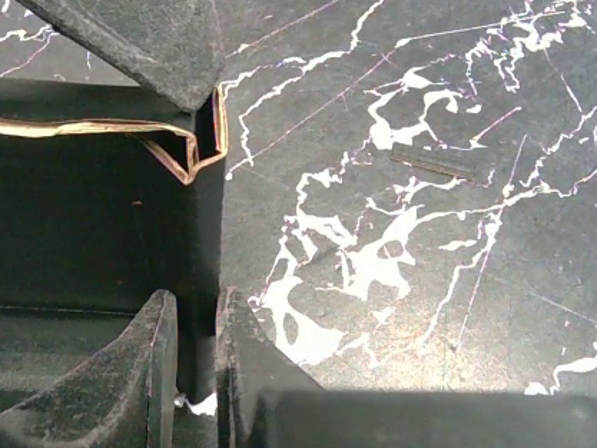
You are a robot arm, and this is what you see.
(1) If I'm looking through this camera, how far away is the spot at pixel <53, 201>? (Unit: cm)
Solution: 12.9
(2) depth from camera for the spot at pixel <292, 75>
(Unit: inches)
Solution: 9.2
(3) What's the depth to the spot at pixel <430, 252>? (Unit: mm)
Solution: 206
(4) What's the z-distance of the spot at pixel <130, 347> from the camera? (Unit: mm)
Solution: 103
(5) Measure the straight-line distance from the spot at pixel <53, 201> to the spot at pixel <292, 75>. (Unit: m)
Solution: 0.127
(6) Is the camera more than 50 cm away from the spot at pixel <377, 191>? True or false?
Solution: False
